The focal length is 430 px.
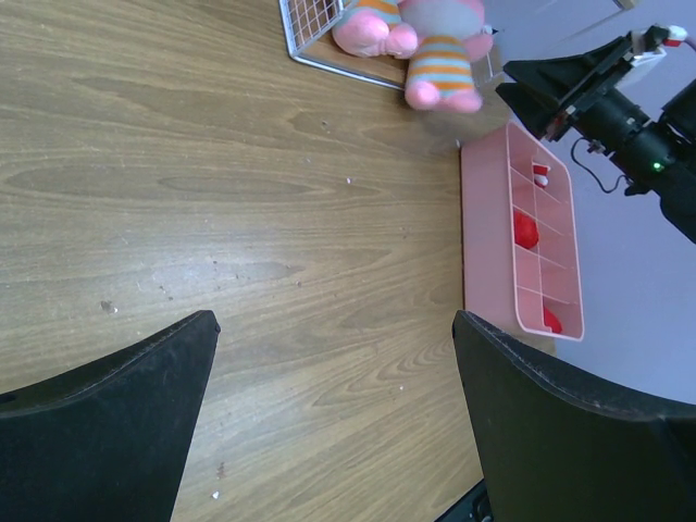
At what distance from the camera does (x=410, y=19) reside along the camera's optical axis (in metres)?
0.541

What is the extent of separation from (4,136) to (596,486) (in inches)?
13.78

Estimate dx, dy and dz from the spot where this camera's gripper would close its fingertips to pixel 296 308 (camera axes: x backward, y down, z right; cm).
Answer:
(-25.7, 2.1, -4.6)

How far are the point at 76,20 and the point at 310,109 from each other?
0.217 meters

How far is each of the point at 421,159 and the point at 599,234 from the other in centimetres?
41.5

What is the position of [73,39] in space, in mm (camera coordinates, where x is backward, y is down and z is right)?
(-305, -164, -201)

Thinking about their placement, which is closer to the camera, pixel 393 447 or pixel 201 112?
pixel 201 112

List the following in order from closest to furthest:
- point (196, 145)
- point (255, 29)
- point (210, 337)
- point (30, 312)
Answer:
point (210, 337), point (30, 312), point (196, 145), point (255, 29)

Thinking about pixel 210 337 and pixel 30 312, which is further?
pixel 30 312

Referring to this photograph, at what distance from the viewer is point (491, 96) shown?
77.3 centimetres

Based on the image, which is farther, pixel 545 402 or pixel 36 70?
pixel 36 70

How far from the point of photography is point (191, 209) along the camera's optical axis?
0.349 metres

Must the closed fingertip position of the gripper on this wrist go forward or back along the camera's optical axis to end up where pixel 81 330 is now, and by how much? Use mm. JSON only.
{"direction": "forward", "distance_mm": 133}

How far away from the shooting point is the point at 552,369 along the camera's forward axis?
0.091m

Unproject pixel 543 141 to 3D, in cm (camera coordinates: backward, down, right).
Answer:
(-82.7, -24.3, 37.6)

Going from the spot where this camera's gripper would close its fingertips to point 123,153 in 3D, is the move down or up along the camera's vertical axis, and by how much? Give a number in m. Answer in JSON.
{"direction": "up", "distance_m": 0.103}

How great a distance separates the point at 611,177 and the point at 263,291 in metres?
0.681

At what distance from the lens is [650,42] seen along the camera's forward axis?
471mm

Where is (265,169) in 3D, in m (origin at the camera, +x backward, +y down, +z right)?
(-0.405, -0.092, -0.081)

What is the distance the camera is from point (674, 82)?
681 millimetres

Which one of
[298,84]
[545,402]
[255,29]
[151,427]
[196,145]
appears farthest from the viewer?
[298,84]

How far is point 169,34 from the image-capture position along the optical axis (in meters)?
0.356

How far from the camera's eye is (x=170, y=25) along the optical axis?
358 millimetres

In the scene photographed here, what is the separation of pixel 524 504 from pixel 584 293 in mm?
819

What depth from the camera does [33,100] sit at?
283 mm

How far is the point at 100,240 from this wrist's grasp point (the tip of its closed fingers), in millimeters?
229

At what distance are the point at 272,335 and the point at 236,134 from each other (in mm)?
186
